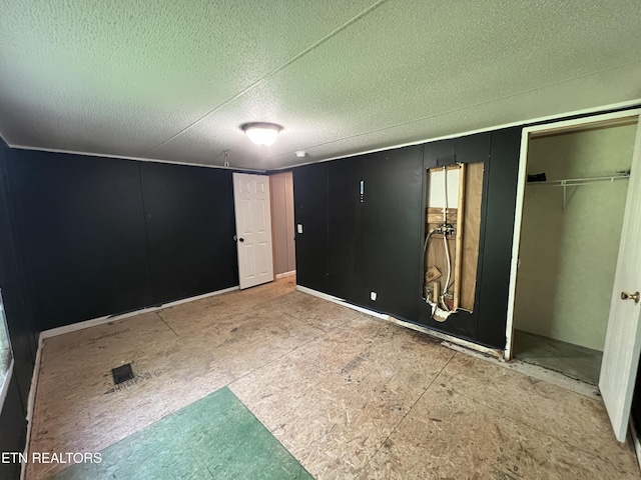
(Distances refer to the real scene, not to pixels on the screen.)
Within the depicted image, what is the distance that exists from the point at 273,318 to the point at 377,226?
1.94 m

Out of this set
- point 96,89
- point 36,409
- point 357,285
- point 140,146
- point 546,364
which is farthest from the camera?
point 357,285

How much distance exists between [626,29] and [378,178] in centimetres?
236

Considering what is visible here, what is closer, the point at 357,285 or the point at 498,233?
the point at 498,233

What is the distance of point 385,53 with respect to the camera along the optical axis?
47.2 inches

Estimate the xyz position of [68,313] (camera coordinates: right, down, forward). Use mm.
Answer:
(-3239, 947, 3225)

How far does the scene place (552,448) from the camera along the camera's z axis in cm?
159

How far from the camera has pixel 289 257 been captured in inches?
229

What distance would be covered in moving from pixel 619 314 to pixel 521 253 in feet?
3.95

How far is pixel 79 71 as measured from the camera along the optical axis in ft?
4.23

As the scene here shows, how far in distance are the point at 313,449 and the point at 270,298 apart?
2.87m

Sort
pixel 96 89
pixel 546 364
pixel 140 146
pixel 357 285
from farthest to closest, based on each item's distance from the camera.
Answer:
pixel 357 285 → pixel 140 146 → pixel 546 364 → pixel 96 89

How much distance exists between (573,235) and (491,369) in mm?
1663

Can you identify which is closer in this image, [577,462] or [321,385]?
[577,462]

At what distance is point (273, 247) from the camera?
5.28m

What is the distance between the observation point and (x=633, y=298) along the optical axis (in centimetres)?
153

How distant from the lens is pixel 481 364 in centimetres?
245

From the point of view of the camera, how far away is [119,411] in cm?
195

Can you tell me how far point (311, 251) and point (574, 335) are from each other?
3.48 metres

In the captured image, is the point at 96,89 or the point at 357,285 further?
the point at 357,285

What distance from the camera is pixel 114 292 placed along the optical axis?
3.54 metres

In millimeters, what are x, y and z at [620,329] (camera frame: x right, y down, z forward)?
(2084, 623, 1742)

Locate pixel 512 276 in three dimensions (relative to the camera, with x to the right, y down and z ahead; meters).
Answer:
(1.84, 0.35, 2.41)
